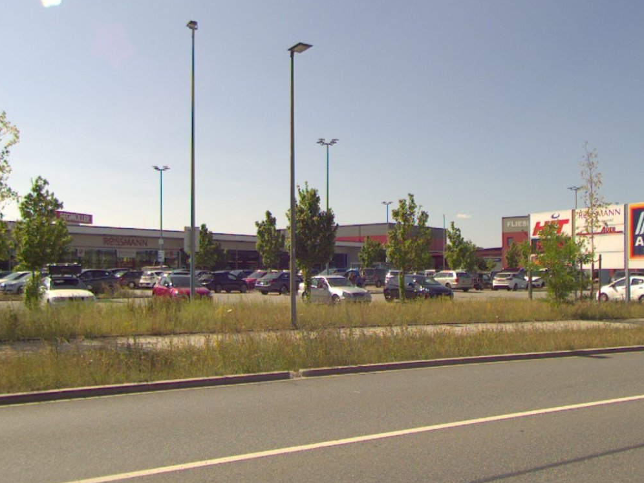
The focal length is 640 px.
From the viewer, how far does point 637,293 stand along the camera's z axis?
3025 centimetres

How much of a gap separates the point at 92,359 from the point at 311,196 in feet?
56.5

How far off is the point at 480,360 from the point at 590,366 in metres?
1.76

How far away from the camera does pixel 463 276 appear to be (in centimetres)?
4716

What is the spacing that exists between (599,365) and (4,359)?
9355mm

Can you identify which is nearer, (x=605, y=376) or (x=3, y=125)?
(x=605, y=376)

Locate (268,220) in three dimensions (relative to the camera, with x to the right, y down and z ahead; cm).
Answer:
(-408, -151, 4828)

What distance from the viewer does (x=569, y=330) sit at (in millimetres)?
16588

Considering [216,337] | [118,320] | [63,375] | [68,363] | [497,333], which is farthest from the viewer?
[118,320]

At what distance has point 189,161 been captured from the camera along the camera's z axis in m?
23.7

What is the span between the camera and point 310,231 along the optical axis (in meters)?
25.4

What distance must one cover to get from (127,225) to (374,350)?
219ft

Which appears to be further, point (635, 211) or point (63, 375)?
point (635, 211)

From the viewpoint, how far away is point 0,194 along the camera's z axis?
1487cm

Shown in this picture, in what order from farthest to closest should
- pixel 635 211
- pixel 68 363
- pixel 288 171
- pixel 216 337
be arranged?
pixel 635 211, pixel 288 171, pixel 216 337, pixel 68 363

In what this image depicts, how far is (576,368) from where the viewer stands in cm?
1039

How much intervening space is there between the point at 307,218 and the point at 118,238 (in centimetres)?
5844

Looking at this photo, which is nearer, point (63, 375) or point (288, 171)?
point (63, 375)

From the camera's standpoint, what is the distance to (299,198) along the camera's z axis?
26.3 meters

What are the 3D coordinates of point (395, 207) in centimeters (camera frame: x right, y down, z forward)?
(323, -143, 2861)

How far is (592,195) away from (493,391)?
20071mm

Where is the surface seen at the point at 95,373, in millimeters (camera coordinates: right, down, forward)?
(-3179, 1780, 8720)

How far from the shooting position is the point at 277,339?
11387mm
